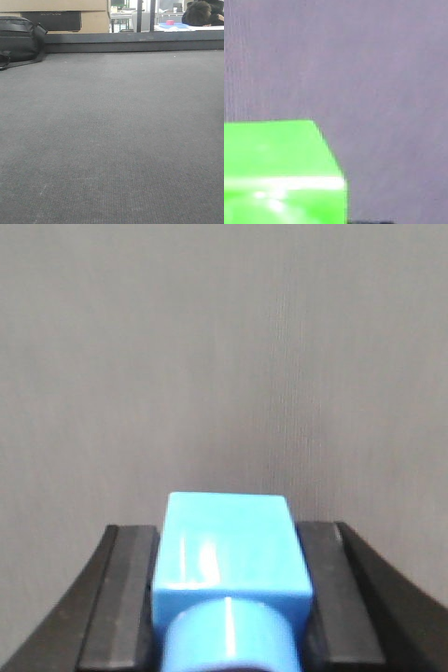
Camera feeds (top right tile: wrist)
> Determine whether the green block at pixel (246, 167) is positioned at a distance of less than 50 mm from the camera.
No
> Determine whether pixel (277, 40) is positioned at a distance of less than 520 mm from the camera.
Yes
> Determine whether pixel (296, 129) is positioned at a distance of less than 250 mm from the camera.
Yes
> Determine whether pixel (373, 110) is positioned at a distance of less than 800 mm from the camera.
Yes
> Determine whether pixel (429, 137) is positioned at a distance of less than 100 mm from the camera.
No
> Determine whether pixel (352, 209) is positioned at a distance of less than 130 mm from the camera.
No
